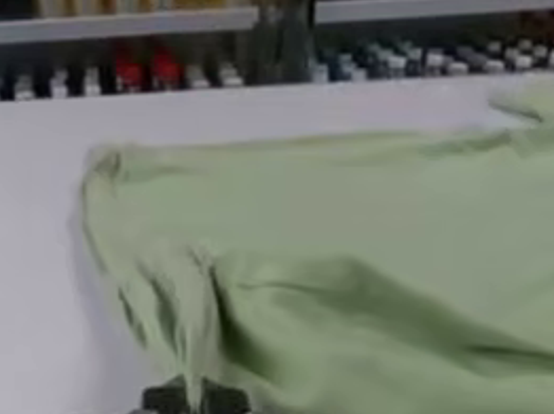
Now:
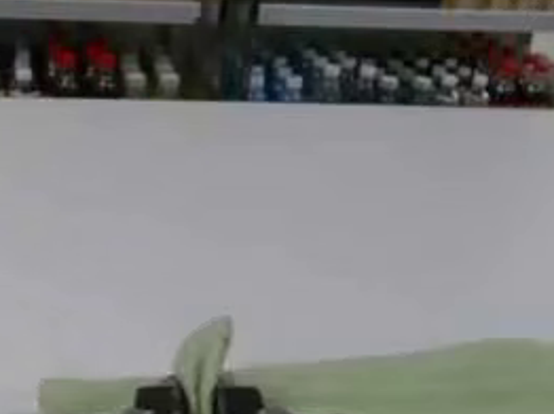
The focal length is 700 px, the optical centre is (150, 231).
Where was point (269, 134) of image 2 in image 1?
[300, 111]
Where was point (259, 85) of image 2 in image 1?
hidden
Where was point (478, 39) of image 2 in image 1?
out of view
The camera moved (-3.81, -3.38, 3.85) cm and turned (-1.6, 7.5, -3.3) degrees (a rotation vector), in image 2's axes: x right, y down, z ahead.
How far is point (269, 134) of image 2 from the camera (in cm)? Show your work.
Same point in image 1: (300, 111)
Lens distortion: small
With the camera's turn undone = (300, 111) rotated by (1.6, -7.5, 3.3) degrees = (214, 99)
Disparity in x = 214 − 269 = -55 px
Pixels from centre = 214 − 150 = 64 px
Depth = (focal length × move right − pixels from centre × move ahead) ÷ disparity = (700 × (-3.81) − 64 × 3.85) ÷ (-55) = (-2667 − 246.4) ÷ (-55) = -2913.4 ÷ (-55) = 53.0 cm
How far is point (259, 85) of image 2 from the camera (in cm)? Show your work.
Same point in image 1: hidden, so can't triangulate
Estimated depth ≈ 144.6 cm
